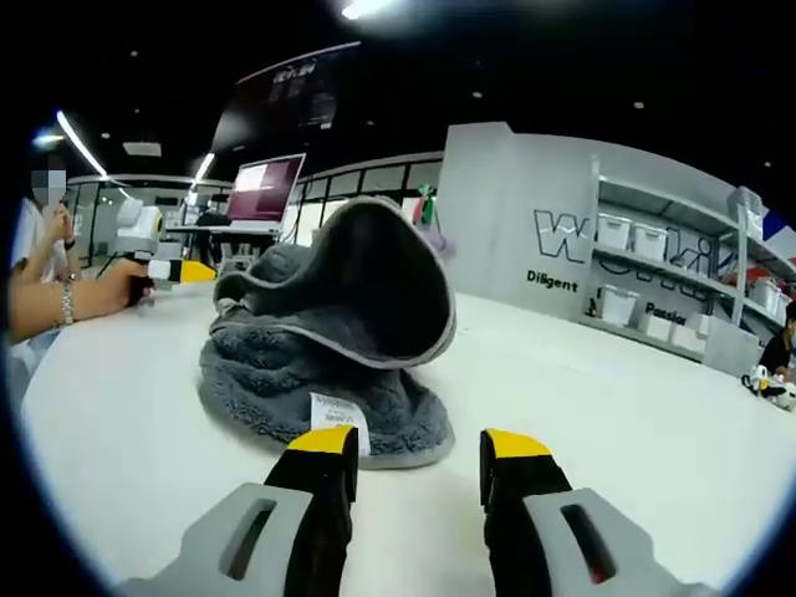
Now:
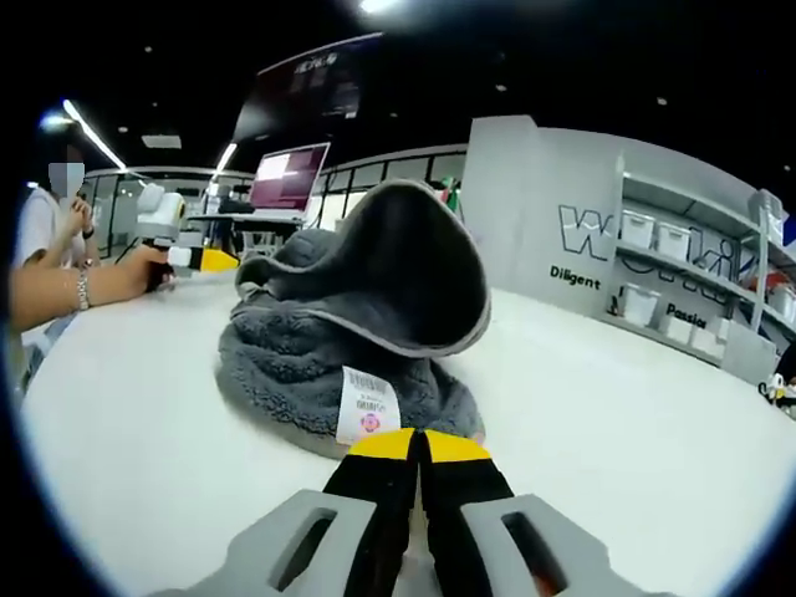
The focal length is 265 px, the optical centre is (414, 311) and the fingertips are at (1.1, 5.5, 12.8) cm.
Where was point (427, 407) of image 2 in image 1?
[396, 416]
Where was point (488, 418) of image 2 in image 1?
[458, 424]
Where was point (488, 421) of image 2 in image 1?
[458, 426]
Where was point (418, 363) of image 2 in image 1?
[388, 374]
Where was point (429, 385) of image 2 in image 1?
[398, 394]
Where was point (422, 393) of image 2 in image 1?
[391, 403]
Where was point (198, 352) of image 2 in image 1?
[179, 366]
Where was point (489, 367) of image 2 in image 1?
[460, 375]
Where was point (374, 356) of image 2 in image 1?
[345, 369]
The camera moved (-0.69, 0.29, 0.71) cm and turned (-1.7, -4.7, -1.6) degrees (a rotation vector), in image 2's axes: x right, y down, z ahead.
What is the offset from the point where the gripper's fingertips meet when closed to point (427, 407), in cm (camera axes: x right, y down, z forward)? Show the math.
Same point in image 1: (396, 416)
Lens distortion: too large to triangulate
Estimated depth ~ 13.5 cm
Right of the camera ~ 0.7 cm
Down from the camera ~ 5.2 cm
From the fingertips = (right, down, depth) - fingertips = (0.7, 5.2, 13.5) - (1.1, 5.5, 12.8) = (-0.4, -0.3, 0.7) cm
If I closed now, would that point be between the fingertips? maybe
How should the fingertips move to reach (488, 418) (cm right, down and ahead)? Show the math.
Same point in image 1: (458, 424)
Lens distortion: too large to triangulate
Estimated depth ~ 15.8 cm
Right of the camera ~ 4.8 cm
Down from the camera ~ 7.0 cm
From the fingertips = (right, down, depth) - fingertips = (4.8, 7.0, 15.8) - (1.1, 5.5, 12.8) = (3.7, 1.5, 3.0) cm
If I closed now, would that point be between the fingertips? no
